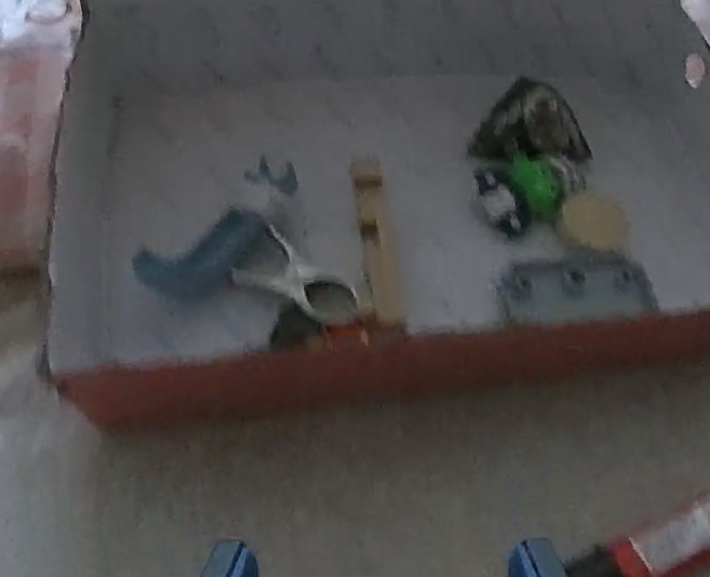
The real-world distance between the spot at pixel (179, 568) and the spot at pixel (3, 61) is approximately 259 millimeters.
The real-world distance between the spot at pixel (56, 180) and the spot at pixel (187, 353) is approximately 78 millimeters.
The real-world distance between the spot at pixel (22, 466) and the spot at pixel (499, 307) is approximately 185 millimeters.
